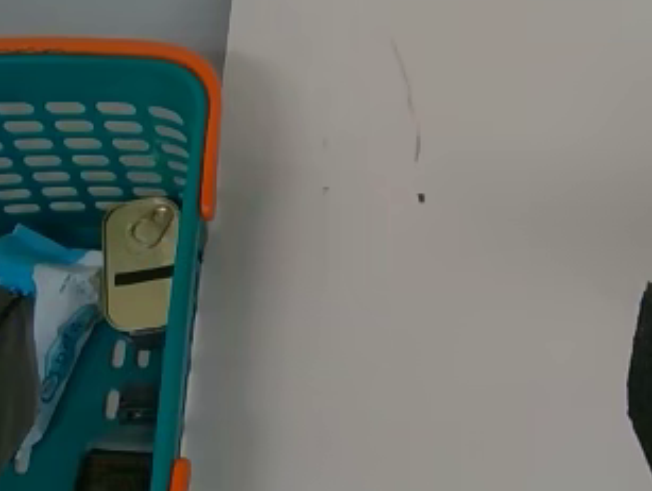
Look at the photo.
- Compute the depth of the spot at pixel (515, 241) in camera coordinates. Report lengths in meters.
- 0.484 meters.
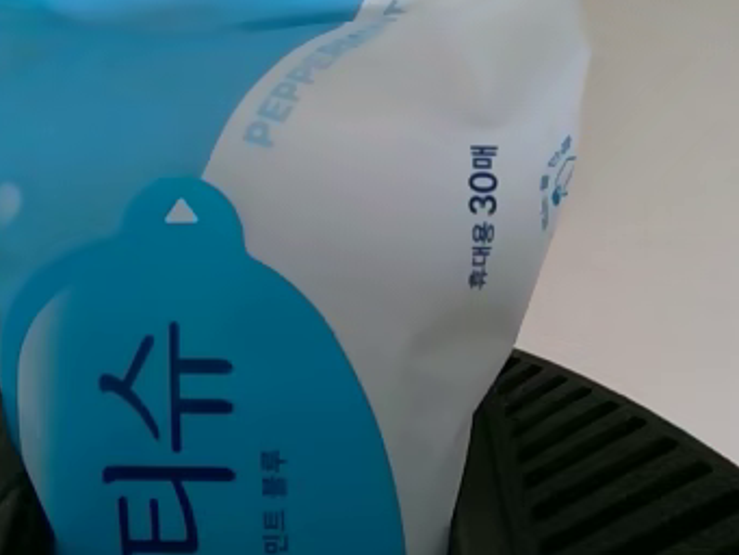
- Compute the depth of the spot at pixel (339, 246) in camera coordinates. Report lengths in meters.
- 0.082 meters.
